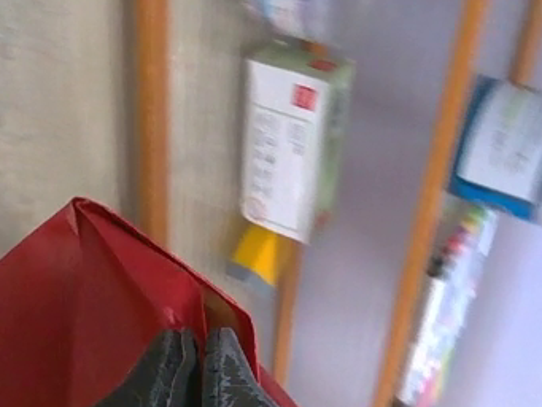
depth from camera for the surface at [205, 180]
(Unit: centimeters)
43.1 centimeters
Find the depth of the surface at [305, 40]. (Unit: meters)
0.384 meters
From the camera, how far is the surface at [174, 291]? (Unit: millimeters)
154 millimeters
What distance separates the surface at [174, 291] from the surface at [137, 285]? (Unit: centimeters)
0.8 centimeters
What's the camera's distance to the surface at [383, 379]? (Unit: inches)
15.2 inches
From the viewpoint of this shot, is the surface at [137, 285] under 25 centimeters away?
yes
